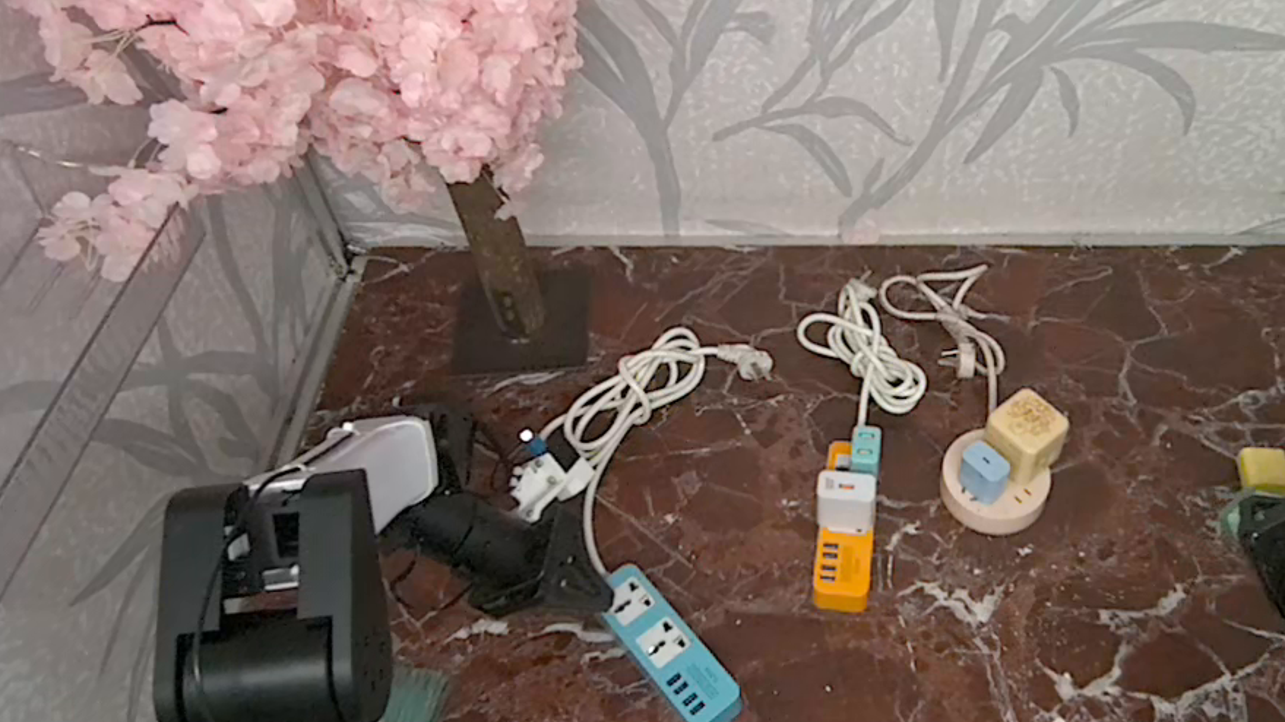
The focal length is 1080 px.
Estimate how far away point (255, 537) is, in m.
0.56
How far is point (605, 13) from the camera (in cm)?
104.7
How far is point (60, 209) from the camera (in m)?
0.77
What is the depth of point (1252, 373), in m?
1.12
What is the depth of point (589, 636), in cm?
93.1
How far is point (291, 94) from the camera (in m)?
0.80
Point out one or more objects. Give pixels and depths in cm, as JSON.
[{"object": "blue power strip", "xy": [706, 693], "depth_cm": 86.9}, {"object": "white cable of blue strip", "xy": [664, 370], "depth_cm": 109.3}, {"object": "white charger on orange strip", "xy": [845, 497], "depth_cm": 93.5}, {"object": "round pink socket base", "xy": [1022, 502], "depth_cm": 99.1}, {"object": "thin white cable of round socket", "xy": [945, 297], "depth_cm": 116.7}, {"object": "beige cube adapter", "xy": [1031, 434], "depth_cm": 96.2}]
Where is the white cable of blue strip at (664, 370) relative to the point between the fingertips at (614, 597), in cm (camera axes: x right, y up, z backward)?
1.9, 18.6, -18.1
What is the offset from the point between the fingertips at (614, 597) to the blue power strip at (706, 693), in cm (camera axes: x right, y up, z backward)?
8.2, -6.7, 4.3
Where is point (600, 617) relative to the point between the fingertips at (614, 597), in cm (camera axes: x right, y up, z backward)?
-1.4, -2.0, -1.1
